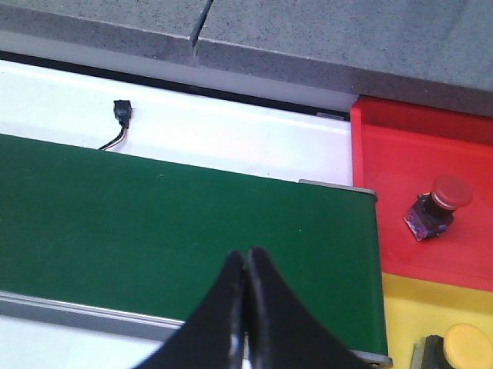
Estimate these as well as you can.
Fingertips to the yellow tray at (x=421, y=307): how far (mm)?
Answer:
329 millimeters.
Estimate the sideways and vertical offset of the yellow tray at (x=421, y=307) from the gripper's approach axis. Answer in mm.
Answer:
171 millimeters to the right, then 185 millimeters down.
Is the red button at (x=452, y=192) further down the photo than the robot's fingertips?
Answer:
No.
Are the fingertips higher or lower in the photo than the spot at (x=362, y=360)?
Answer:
Higher.
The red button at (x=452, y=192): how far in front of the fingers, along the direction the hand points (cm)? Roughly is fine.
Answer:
25 centimeters.
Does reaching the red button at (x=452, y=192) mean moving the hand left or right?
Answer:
Right.
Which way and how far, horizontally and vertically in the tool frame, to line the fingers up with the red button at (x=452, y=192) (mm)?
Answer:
198 millimeters to the right, then 76 millimeters down.
